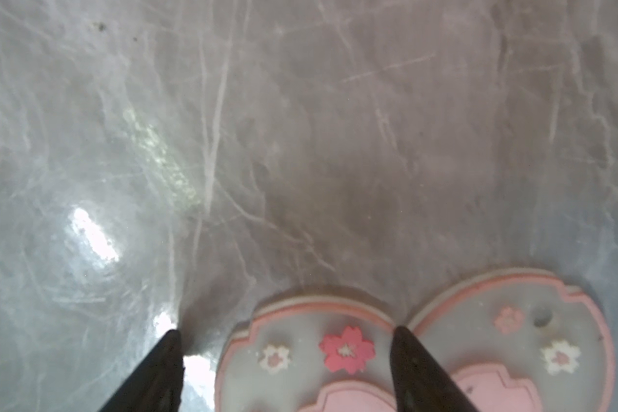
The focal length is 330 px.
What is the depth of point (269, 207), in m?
0.09
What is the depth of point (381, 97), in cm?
8.7
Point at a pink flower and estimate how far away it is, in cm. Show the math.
Position in the image: (348, 350)
Edges: (324, 362), (370, 341)
Apparent size = √((370 − 324)² + (362 − 341)²) = 51 px
Actual size ≈ 1.5 cm
Depth = focal length × actual size ÷ apparent size = 330 × 1.5 ÷ 51 = 9.7 cm
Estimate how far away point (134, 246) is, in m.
0.09
